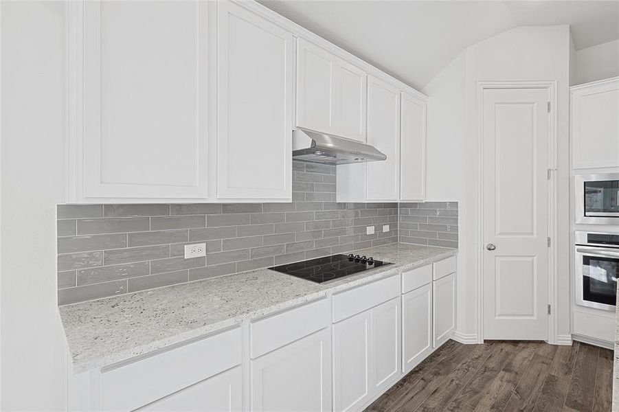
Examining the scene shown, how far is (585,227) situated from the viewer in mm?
3080

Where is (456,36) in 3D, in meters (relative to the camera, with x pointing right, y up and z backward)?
(1.37, 1.57, -3.04)

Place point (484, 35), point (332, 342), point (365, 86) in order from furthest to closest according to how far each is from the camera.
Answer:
point (484, 35), point (365, 86), point (332, 342)

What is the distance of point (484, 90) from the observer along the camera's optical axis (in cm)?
322

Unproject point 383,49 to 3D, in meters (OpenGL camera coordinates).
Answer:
(0.64, 1.36, -2.85)

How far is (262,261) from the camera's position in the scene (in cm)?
232

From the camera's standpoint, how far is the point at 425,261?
2758mm

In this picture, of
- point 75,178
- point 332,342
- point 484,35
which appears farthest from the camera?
point 484,35

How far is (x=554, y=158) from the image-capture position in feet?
10.2

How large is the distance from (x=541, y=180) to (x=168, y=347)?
345cm

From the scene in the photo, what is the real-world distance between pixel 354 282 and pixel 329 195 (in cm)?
101

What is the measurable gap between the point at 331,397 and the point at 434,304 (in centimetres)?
144

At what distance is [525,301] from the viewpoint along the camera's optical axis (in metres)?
3.20

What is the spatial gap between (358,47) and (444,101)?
1210mm

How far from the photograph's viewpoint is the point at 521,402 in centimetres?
231

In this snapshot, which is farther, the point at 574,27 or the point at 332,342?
the point at 574,27

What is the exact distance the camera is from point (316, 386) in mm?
1831

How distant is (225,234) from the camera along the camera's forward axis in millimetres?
2104

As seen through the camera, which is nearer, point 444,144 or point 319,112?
point 319,112

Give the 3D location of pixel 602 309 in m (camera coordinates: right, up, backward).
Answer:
(2.69, -0.95, -3.00)

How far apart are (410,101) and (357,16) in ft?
3.48

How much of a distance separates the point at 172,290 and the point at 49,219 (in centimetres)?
66

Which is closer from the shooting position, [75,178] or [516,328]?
[75,178]
